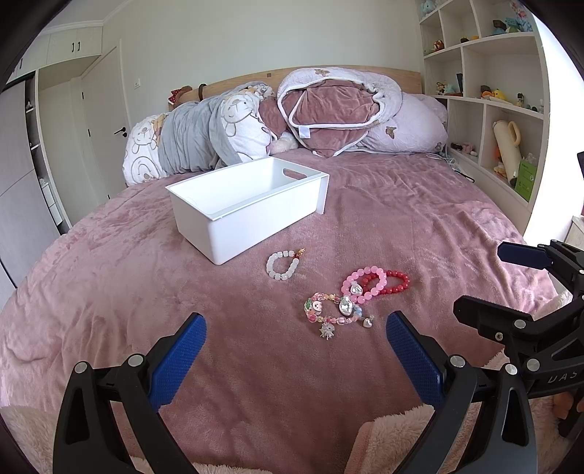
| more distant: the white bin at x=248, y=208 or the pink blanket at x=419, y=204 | The pink blanket. |
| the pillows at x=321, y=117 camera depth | 84 centimetres. |
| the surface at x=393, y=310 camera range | 29 centimetres. |
